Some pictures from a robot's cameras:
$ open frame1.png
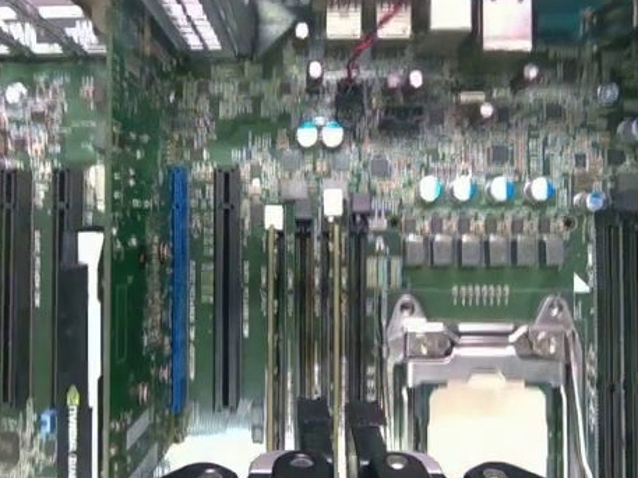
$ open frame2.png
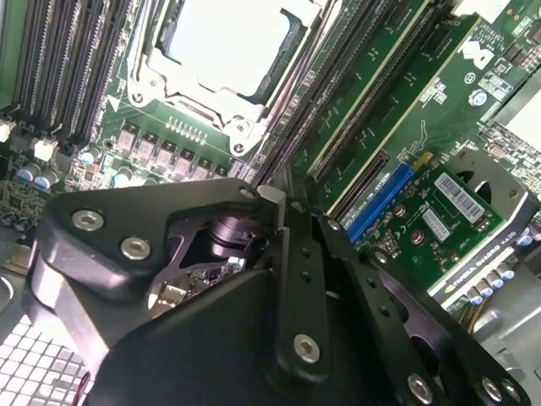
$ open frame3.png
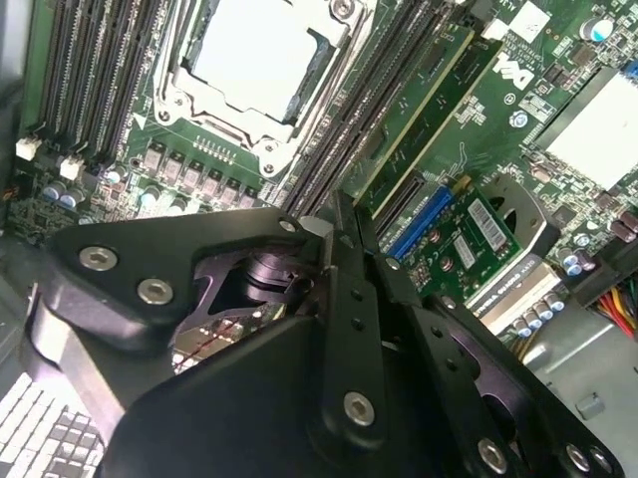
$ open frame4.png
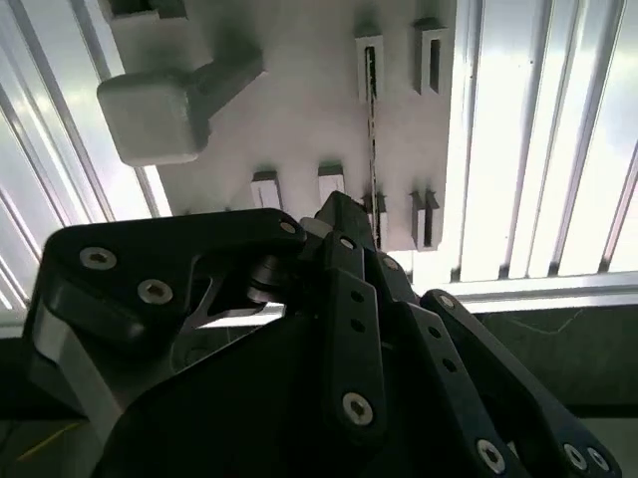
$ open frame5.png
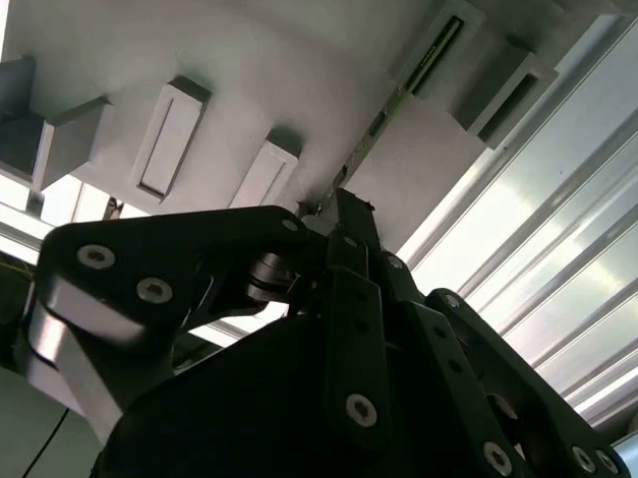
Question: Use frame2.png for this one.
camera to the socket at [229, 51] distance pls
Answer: The distance from the camera to the socket at [229, 51] is 149 millimetres.

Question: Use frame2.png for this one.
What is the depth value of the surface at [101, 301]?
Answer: Relative to the camera, the surface at [101, 301] sits at a depth of 69 millimetres.

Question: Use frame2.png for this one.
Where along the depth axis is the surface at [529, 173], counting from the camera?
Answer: The distance from the camera to the surface at [529, 173] is 191 millimetres.

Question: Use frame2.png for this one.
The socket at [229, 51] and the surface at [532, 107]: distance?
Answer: From the socket at [229, 51] to the surface at [532, 107] it is 147 millimetres.

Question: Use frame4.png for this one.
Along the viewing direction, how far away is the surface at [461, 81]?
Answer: Measured from the camera, the surface at [461, 81] is 254 millimetres away.

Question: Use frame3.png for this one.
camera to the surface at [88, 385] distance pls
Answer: The surface at [88, 385] appears at a camera distance of 68 millimetres.

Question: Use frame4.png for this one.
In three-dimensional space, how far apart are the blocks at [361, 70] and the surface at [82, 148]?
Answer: The vector from the blocks at [361, 70] to the surface at [82, 148] has a length of 211 millimetres.

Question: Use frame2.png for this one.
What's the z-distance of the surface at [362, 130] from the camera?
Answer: The distance between the camera and the surface at [362, 130] comes out to 168 millimetres.

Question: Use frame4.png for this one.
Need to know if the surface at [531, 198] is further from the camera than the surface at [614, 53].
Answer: Yep

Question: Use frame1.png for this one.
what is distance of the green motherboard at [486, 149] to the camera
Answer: From where the picture was taken, the green motherboard at [486, 149] is about 212 millimetres away.

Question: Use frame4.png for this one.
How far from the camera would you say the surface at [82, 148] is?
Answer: Relative to the camera, the surface at [82, 148] sits at a depth of 290 millimetres.

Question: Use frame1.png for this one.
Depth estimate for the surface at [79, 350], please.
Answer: The surface at [79, 350] appears at a camera distance of 142 millimetres.

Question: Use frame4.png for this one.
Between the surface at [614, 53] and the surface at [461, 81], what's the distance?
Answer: The surface at [461, 81] lies at a distance from the surface at [614, 53] of about 92 millimetres.

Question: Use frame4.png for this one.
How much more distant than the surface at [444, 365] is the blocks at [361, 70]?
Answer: The depth of the blocks at [361, 70] exceeds that of the surface at [444, 365] by 143 millimetres.

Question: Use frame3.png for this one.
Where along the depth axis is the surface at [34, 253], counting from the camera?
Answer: The surface at [34, 253] appears at a camera distance of 232 millimetres.

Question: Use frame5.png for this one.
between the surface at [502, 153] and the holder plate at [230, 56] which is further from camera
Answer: Of the surface at [502, 153] and the holder plate at [230, 56], the more remote from the camera is the surface at [502, 153].

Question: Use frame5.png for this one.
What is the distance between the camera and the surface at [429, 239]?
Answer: The depth of the surface at [429, 239] is 224 millimetres.

